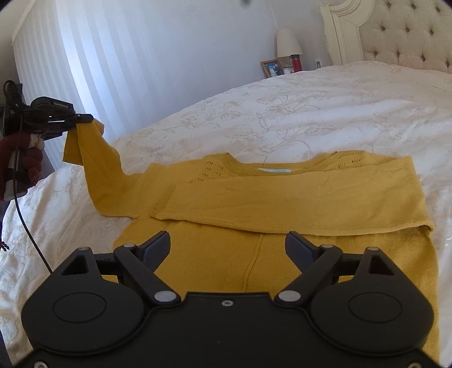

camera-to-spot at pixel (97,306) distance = 4.5 centimeters
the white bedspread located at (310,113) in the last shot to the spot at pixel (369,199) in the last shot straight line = 29.4 centimeters
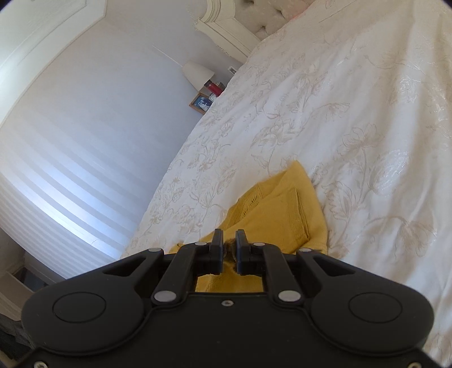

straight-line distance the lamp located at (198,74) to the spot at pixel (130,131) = 66.9 centimeters
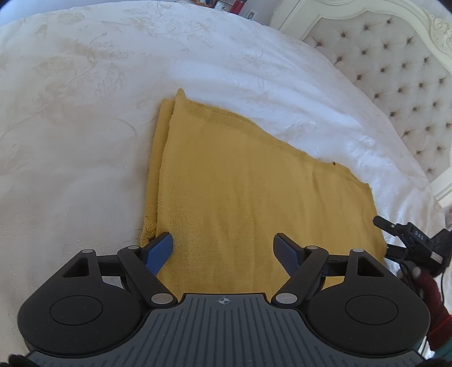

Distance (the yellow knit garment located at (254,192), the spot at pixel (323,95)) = 46.5 centimeters
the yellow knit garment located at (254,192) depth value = 21.8 centimeters
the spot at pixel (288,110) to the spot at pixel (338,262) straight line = 32.4 centimeters
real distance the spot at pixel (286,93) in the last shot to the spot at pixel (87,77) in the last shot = 35.8 centimeters
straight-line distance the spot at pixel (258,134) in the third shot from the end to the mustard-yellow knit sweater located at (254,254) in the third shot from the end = 28.1 centimeters
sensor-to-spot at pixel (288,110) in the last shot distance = 35.0 centimeters
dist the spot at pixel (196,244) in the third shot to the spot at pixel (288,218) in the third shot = 11.5 centimeters
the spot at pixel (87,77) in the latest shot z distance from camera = 19.0 centimeters
